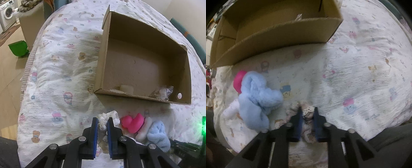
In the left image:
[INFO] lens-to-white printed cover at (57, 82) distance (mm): 206
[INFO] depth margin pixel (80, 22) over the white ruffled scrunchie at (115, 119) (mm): 240
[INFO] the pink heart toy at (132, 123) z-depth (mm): 181
